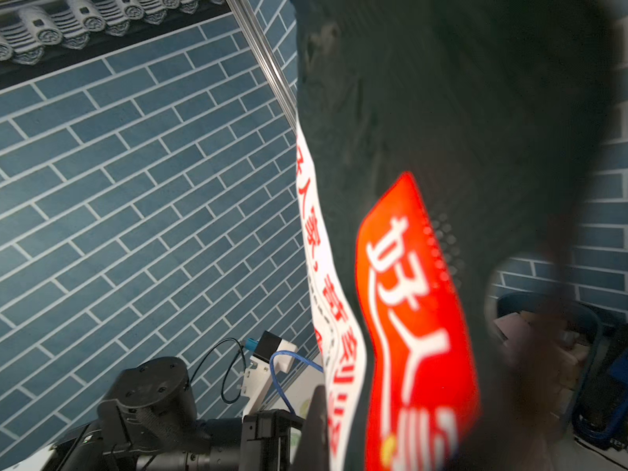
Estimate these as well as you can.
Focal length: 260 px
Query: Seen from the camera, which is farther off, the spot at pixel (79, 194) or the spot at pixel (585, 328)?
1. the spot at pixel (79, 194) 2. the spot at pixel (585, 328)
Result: 1
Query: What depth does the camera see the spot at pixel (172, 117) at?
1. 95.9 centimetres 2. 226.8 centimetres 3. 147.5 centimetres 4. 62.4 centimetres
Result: 4
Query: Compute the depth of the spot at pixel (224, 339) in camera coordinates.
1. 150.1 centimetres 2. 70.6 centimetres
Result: 2
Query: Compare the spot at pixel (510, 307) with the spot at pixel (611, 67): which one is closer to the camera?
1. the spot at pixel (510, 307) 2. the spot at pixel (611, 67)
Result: 2
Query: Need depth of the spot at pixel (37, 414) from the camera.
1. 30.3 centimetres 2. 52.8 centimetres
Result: 2
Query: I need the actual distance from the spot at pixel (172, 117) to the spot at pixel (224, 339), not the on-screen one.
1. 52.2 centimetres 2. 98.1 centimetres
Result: 1
